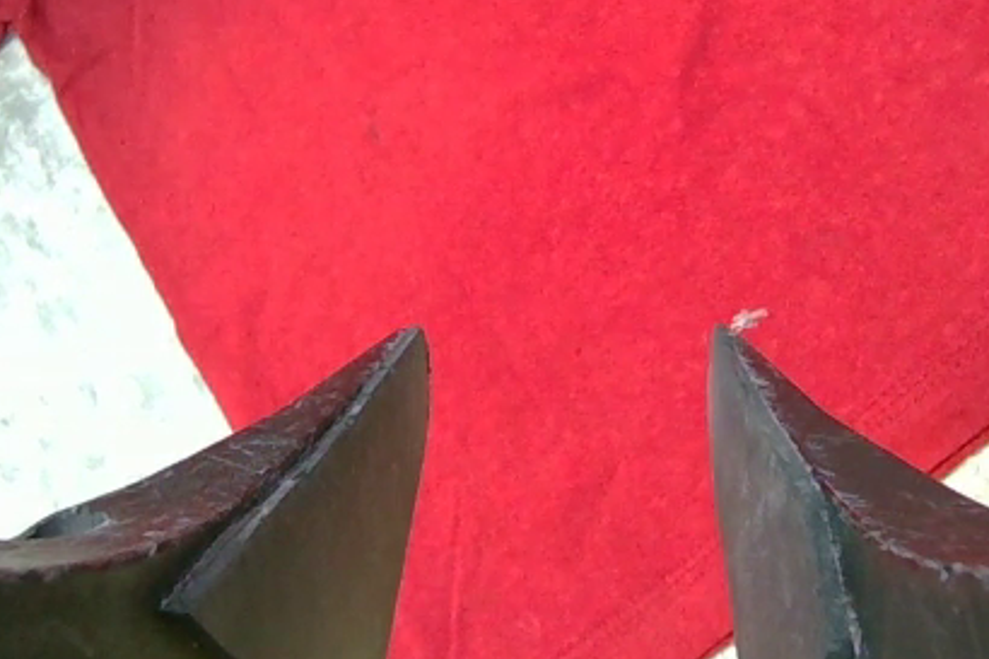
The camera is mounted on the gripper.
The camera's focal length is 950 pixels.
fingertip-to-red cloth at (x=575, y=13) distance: 20.2 centimetres
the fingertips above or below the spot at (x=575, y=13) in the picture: below
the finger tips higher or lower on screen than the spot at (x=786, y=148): lower
